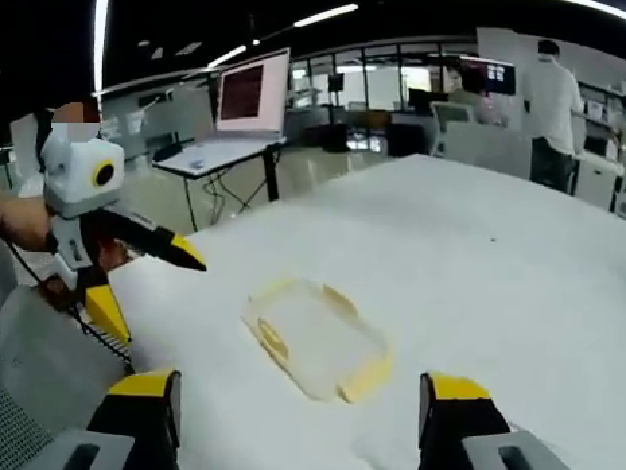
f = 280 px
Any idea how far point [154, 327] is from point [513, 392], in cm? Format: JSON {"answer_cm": 45.3}
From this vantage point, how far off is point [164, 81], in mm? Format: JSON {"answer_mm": 4381}
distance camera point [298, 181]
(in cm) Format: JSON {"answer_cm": 350.4}
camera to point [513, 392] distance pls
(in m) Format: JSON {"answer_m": 0.209}
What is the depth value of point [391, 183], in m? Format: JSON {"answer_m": 0.802}
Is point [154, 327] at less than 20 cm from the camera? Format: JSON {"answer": false}
